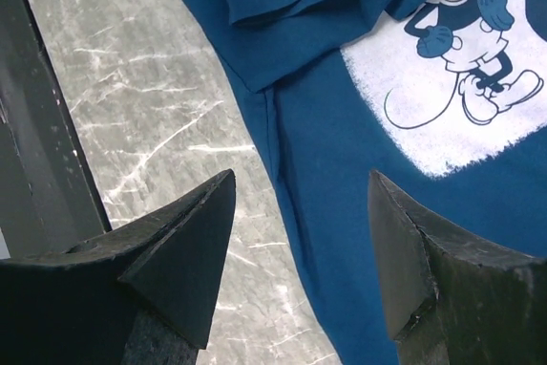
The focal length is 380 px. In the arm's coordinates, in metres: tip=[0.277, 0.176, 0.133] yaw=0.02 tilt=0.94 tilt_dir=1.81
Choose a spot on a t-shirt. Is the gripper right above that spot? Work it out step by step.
T-shirt: at (431, 52)
Where the gripper would land: (356, 165)
Gap right in the picture ≈ 0.052 m
Gap up in the picture ≈ 0.076 m
Picture right, in the arm's axes = (cos(yaw), sin(yaw)) = (cos(0.02), sin(0.02)) = (1.000, 0.020)
Picture up, in the arm's axes = (-sin(yaw), cos(yaw)) = (-0.020, 1.000)
Move = gap right × picture right + gap up × picture up = 0.052 × (1.000, 0.020) + 0.076 × (-0.020, 1.000) = (0.050, 0.077) m
Target = tip + move = (0.277, 0.176) + (0.050, 0.077) = (0.327, 0.253) m
Length of the move = √(0.050² + 0.077²) = 0.092 m
Lined up (within 0.02 m)? 0.092 ≥ 0.02, so no
